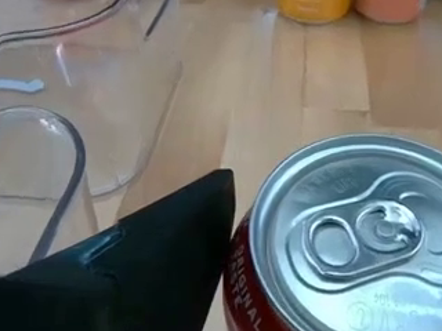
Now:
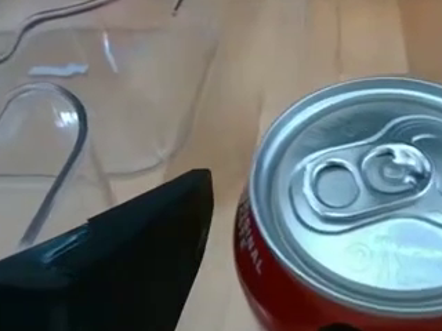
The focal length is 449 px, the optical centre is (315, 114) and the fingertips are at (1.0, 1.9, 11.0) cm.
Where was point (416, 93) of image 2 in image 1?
[401, 150]
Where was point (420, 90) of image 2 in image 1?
[406, 148]
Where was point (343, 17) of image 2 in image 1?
[309, 50]
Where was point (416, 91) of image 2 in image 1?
[401, 149]
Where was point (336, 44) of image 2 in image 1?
[301, 76]
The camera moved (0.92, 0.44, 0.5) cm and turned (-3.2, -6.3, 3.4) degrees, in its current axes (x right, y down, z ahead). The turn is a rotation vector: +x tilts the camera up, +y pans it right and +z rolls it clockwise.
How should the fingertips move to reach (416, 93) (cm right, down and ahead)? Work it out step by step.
Same point in image 1: (401, 150)
Lens distortion: small
Without the rotation = (401, 150) rotated by (3.2, 6.3, -3.4) degrees = (454, 119)
Parallax in x = 454 - 416 = 38 px
Pixels from centre = 454 - 315 = 139 px
Depth = (focal length * move right - pixels from centre * move ahead) / parallax = (449 * 0.92 - 139 * 0.5) / 38 = (413.08 - 69.5) / 38 = 343.58 / 38 = 9.0 cm
Right of the camera = (x - centre x) * depth / focal length = (416 - 315) * 9.0 / 449 = 2.0 cm
Down from the camera = (y - centre y) * depth / focal length = (93 - 114) * 9.0 / 449 = -0.4 cm
From the fingertips = (right, down, depth) - fingertips = (2.0, -0.4, 9.0) - (1.0, 1.9, 11.0) = (1.0, -2.3, -2.0) cm
Between the fingers? no
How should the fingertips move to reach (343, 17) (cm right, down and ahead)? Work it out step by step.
Same point in image 1: (309, 50)
Lens distortion: small
Without the rotation = (309, 50) rotated by (3.2, 6.3, -3.4) degrees = (354, 23)
Parallax in x = 354 - 343 = 11 px
Pixels from centre = 354 - 315 = 39 px
Depth = (focal length * move right - pixels from centre * move ahead) / parallax = (449 * 0.92 - 39 * 0.5) / 11 = (413.08 - 19.5) / 11 = 393.58 / 11 = 35.8 cm
Right of the camera = (x - centre x) * depth / focal length = (343 - 315) * 35.8 / 449 = 2.2 cm
Down from the camera = (y - centre y) * depth / focal length = (17 - 114) * 35.8 / 449 = -7.7 cm
From the fingertips = (right, down, depth) - fingertips = (2.2, -7.7, 35.8) - (1.0, 1.9, 11.0) = (1.2, -9.6, 24.8) cm
Between the fingers? no
